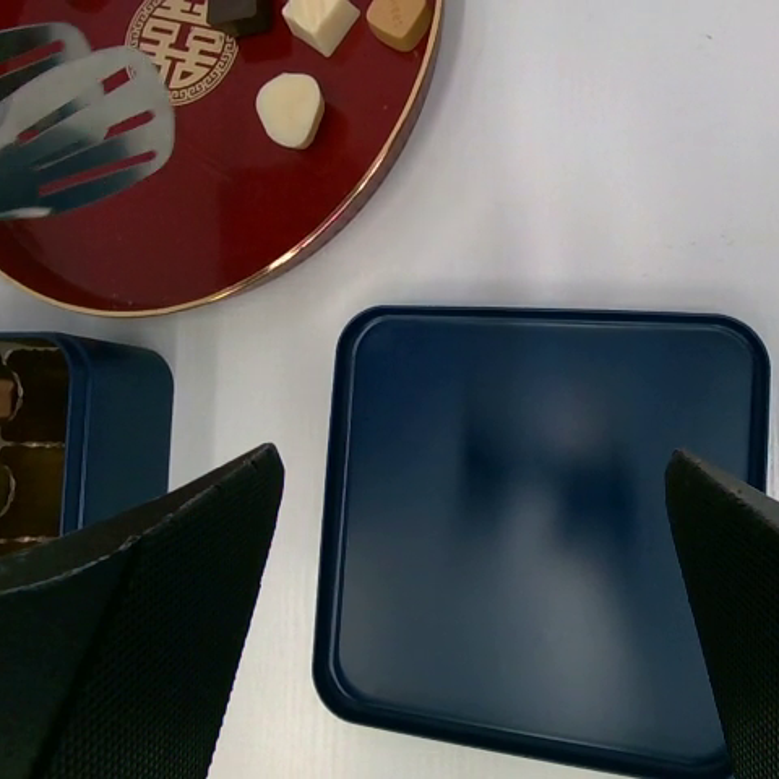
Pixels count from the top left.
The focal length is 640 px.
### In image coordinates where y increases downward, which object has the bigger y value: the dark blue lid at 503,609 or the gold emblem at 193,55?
The dark blue lid

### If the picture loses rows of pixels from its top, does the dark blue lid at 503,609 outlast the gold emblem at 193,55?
Yes

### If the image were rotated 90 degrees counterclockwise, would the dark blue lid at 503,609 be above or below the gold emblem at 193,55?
Above

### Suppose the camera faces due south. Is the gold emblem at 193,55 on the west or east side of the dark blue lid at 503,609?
East

